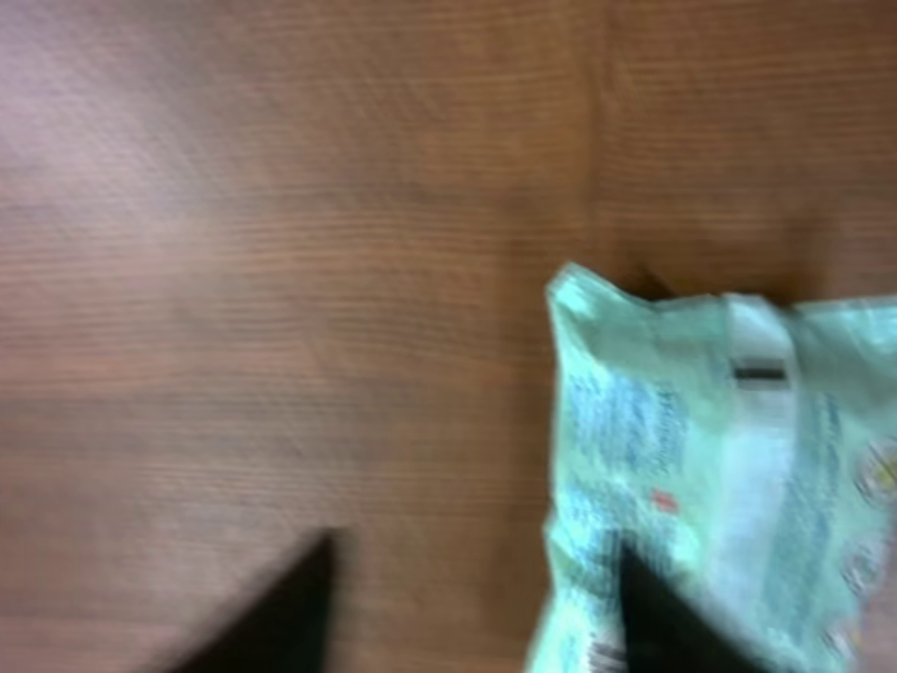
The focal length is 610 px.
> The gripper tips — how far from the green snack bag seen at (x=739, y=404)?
approx 72 mm
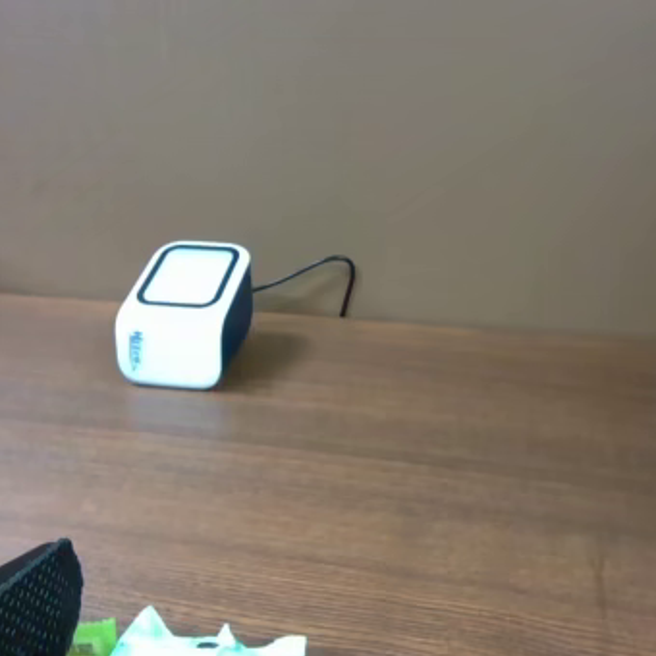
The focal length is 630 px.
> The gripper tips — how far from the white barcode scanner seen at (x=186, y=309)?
approx 430 mm
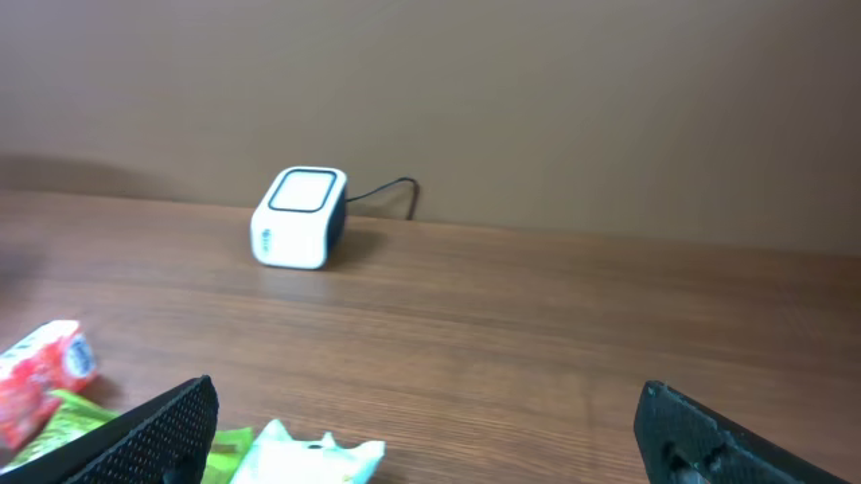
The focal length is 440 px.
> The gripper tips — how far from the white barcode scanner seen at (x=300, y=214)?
approx 429 mm
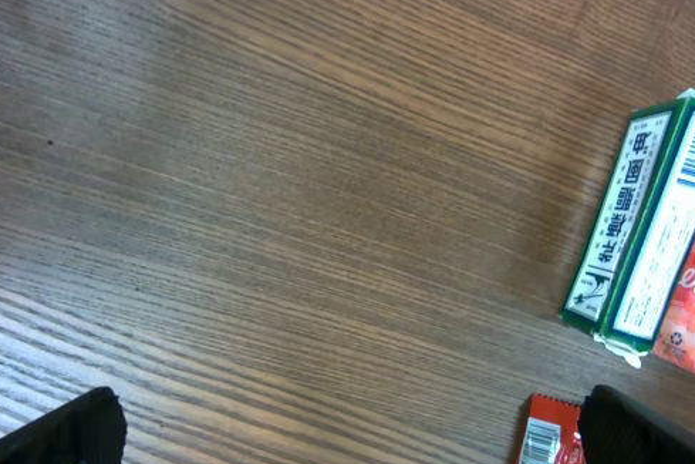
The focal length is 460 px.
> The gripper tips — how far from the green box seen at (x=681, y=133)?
approx 157 mm
